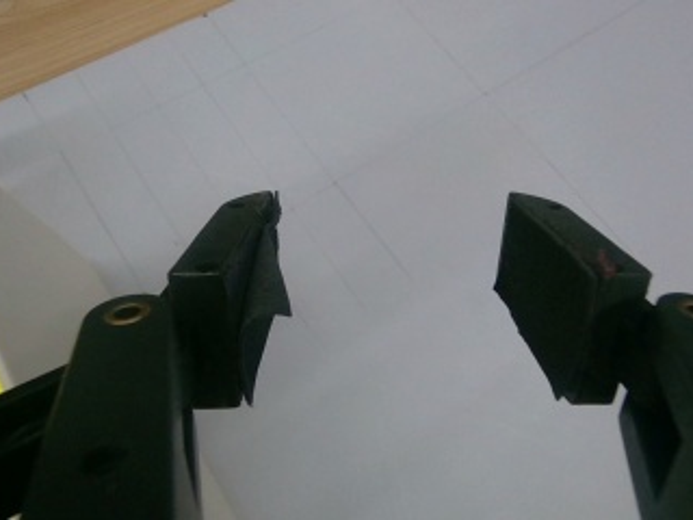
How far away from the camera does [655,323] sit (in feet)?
0.239

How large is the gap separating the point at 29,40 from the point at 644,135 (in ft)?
1.337

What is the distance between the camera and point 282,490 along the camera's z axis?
22.1cm

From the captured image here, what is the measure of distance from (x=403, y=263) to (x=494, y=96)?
0.134 meters

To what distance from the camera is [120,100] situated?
0.288 meters

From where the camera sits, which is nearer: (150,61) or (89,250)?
(89,250)

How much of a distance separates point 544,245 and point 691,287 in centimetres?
24.1

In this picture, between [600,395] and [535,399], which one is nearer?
[600,395]

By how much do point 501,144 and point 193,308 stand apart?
10.21 inches

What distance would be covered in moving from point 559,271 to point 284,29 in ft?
0.941

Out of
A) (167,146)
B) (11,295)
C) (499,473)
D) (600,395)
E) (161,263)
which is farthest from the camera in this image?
(167,146)

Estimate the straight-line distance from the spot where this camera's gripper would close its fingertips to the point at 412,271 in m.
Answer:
0.157

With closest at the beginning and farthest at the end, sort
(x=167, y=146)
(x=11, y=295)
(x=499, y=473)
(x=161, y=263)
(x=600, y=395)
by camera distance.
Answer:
(x=600, y=395)
(x=11, y=295)
(x=499, y=473)
(x=161, y=263)
(x=167, y=146)

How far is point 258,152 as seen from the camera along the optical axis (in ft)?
0.923

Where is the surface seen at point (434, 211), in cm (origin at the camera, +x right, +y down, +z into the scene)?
(5.2, -2.9, 27.4)

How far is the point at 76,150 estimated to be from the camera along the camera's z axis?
27.5 cm

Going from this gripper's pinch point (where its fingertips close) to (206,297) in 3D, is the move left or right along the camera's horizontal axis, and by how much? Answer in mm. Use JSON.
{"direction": "left", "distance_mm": 32}

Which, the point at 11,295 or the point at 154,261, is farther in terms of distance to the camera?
the point at 154,261

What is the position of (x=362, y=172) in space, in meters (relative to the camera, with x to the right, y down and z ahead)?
(0.010, -0.052, 0.281)

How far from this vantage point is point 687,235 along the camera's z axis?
10.92 inches

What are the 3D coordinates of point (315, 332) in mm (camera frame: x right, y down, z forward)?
(-16, 38, 248)

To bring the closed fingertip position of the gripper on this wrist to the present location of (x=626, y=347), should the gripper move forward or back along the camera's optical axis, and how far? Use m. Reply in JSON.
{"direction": "back", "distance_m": 0.028}

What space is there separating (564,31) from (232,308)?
347mm

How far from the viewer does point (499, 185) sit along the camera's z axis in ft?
0.927

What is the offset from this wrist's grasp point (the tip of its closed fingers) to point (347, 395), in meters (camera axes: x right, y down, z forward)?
(-0.009, 0.073, 0.130)

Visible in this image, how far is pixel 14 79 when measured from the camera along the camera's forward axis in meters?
0.298

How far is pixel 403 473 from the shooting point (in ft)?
0.743
